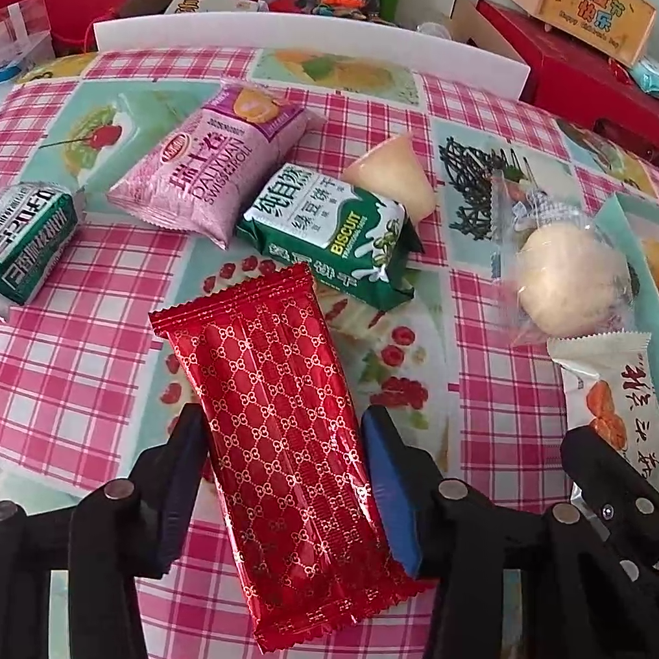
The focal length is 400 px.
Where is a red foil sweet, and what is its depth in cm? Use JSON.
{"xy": [316, 568], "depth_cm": 9.3}
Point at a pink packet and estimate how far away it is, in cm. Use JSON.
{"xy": [216, 161], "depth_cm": 16.5}
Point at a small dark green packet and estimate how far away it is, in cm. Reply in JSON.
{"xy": [356, 240], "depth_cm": 15.3}
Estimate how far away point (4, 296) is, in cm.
14.1
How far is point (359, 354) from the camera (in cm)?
15.7
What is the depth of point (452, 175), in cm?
21.4
